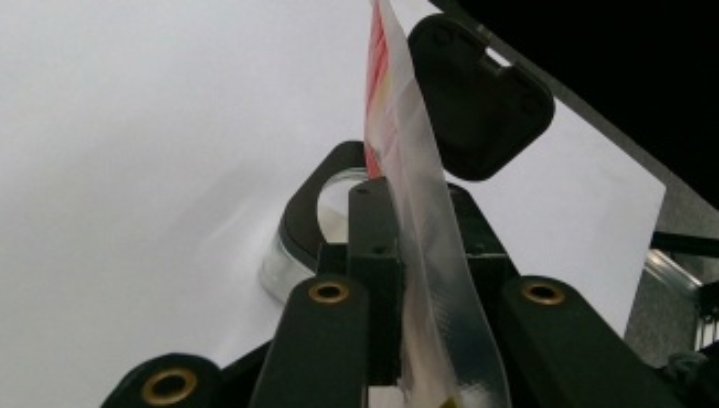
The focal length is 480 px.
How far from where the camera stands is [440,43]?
0.21m

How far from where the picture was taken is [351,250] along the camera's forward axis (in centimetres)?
8.7

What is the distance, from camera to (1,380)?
0.735ft

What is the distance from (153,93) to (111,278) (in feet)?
0.42

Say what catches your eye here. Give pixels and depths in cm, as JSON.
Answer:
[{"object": "jar", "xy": [316, 230], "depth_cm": 22.3}]

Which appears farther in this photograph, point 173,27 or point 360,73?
point 360,73

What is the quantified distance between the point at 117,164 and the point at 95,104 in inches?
1.79

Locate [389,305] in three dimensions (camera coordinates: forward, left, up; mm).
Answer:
(86, -5, -18)

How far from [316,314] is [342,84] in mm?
327

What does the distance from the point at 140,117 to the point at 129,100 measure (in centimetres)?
1.5

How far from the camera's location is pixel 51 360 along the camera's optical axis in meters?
0.23

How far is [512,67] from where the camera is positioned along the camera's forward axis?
0.20 metres

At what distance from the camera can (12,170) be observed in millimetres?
267

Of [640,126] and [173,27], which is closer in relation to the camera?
[173,27]

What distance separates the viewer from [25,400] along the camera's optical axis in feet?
0.73

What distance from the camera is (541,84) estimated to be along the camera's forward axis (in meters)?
0.20

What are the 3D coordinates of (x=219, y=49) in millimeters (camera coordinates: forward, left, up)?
(354, 103, 114)

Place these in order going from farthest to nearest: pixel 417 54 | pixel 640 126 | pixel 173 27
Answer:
pixel 640 126, pixel 173 27, pixel 417 54
